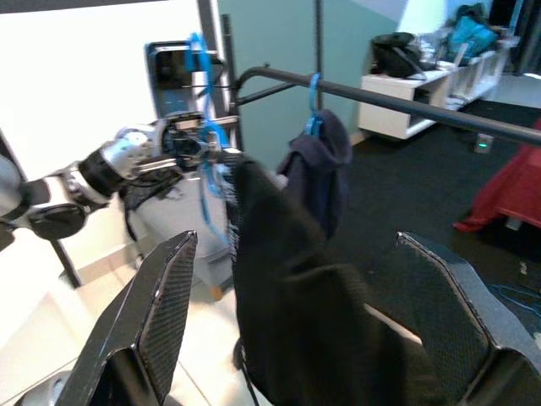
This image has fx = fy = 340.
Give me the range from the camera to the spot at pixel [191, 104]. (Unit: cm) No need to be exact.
about 38 cm
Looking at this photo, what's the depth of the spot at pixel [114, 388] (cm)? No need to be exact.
about 7 cm
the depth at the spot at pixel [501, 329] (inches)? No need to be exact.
about 3 in
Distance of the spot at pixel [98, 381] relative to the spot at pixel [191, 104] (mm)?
about 348 mm
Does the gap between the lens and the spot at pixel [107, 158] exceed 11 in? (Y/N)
Y
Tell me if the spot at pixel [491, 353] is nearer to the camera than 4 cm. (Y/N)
N
